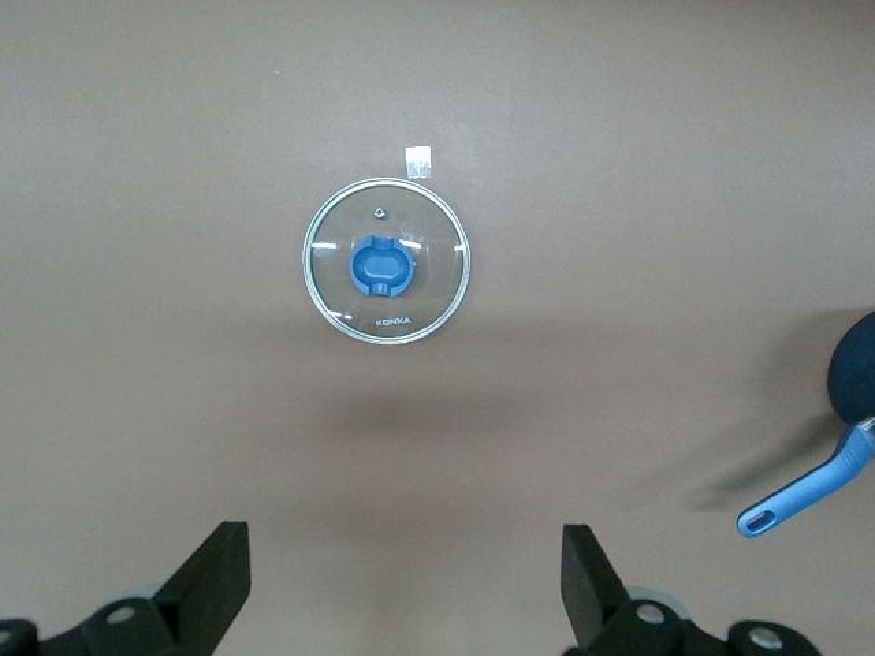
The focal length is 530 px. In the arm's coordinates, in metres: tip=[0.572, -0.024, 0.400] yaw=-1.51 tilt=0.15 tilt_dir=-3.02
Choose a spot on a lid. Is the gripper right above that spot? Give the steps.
Lid: at (387, 253)
Spot straight below the gripper: (428, 302)
Error right in the picture ~ -0.036 m
Error up in the picture ~ 0.055 m
Picture right, in the arm's axes = (cos(yaw), sin(yaw)) = (cos(-1.51), sin(-1.51)) = (0.061, -0.998)
Picture up, in the arm's axes = (-sin(yaw), cos(yaw)) = (0.998, 0.061)
Move = error right * picture right + error up * picture up = -0.036 * (0.061, -0.998) + 0.055 * (0.998, 0.061) = (0.053, 0.039) m
Goal = tip + move = (0.572, -0.024) + (0.053, 0.039) = (0.625, 0.015) m
Length of the move = sqrt(0.053**2 + 0.039**2) = 0.066 m
Lined up (within 0.02 m)? 0.066 >= 0.02, so no
